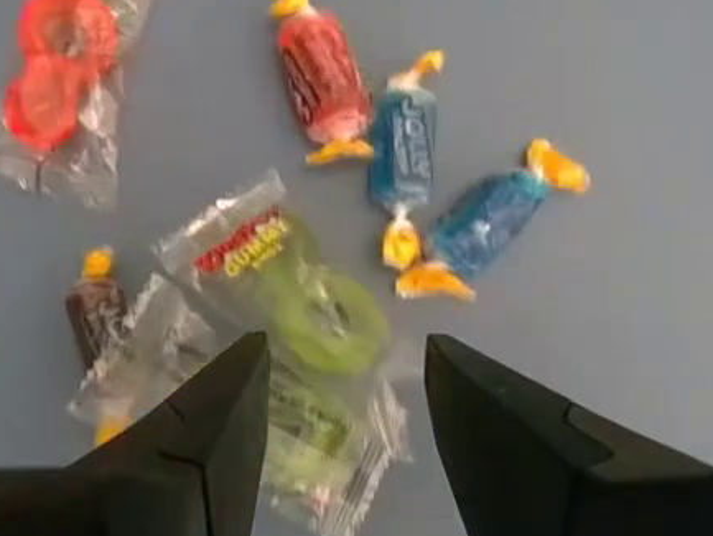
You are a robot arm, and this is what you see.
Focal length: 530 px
If a wiper moved rightward across the whole photo, which would it pass later, the red sweet or the red gummy packet located at (58, 75)?
Answer:
the red sweet
The arm sets a ruler down so it separates the red gummy packet located at (58, 75) from the red sweet. Which side of the ruler is the red sweet on in the image, right or left?
Answer:
right
